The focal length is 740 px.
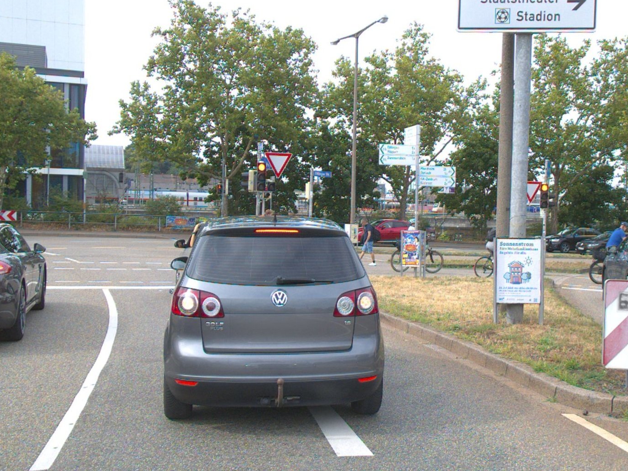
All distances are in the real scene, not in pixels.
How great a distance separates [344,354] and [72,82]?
5950 centimetres

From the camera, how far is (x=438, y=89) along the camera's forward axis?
44.1 m

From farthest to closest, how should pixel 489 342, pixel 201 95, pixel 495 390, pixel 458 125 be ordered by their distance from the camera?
pixel 458 125
pixel 201 95
pixel 489 342
pixel 495 390

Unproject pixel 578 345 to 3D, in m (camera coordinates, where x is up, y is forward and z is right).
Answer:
(-1.17, 8.18, 2.95)

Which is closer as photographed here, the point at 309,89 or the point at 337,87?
the point at 309,89

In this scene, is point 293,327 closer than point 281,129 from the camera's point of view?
Yes

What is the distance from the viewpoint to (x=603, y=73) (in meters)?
50.0

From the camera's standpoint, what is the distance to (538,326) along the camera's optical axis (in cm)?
981

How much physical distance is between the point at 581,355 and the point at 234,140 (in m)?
36.6

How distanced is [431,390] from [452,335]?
2548 mm

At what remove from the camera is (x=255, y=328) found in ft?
17.6

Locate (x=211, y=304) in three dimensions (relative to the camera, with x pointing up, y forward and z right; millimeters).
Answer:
(-478, 5417, -747)

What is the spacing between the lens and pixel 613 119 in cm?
4961

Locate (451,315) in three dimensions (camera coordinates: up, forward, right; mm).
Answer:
(-1115, 10785, 2019)

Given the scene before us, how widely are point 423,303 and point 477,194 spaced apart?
38.1m

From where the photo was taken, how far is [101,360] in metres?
8.14

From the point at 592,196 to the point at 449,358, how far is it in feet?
158

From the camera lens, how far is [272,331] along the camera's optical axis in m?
5.38

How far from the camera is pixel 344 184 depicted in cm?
4702

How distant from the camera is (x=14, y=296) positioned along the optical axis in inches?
337

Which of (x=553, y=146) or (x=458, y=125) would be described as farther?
(x=553, y=146)

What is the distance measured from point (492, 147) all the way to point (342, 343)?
152 ft

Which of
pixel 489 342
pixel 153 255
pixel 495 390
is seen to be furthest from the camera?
pixel 153 255
